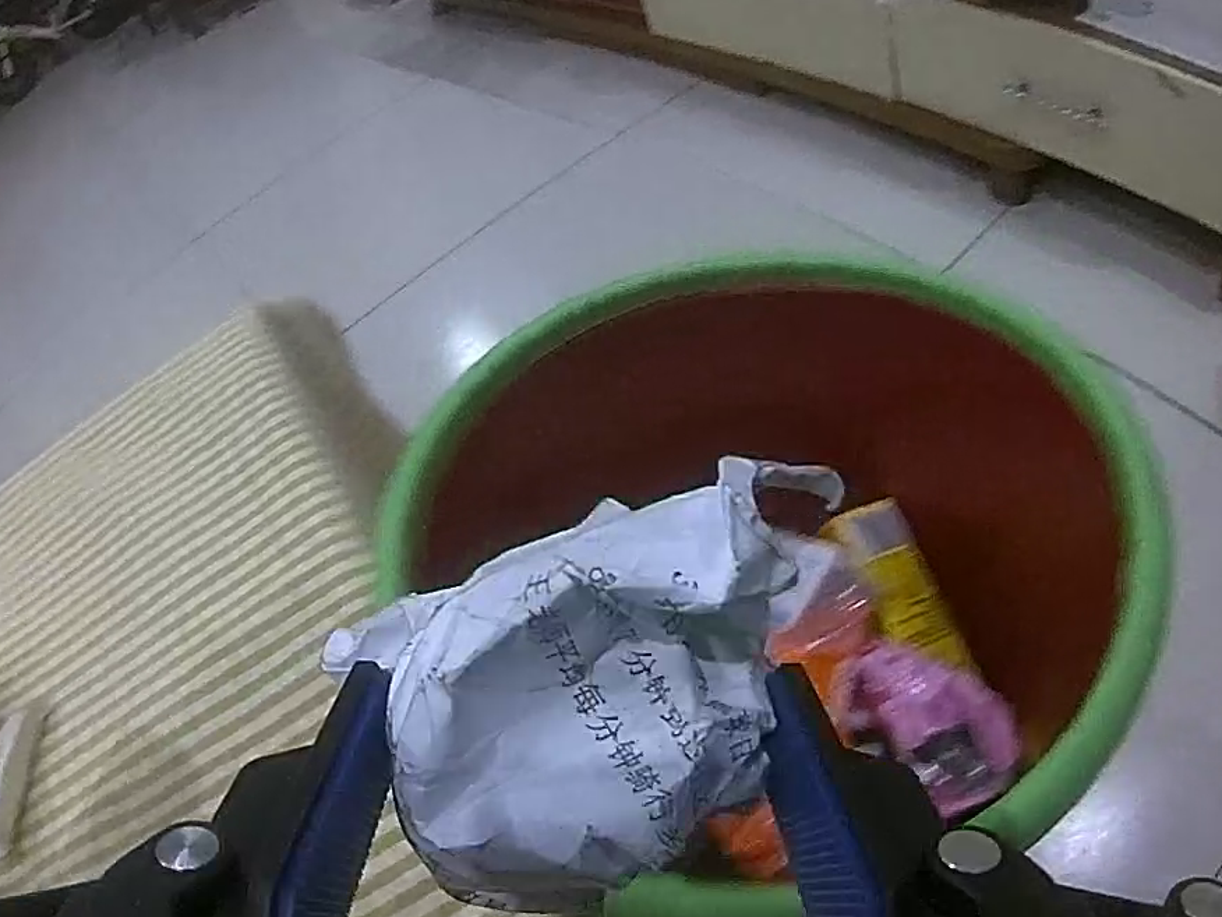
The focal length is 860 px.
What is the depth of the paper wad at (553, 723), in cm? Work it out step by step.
True size ≈ 5.5 cm
Edges: (393, 801), (776, 617)
Apparent size = √((776 - 393)² + (801 - 617)²) = 425 px
Distance = focal length · true size / apparent size = 860 · 5.5 / 425 = 11.1 cm
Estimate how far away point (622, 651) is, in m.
0.105
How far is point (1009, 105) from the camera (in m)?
0.876
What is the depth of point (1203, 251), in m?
0.840
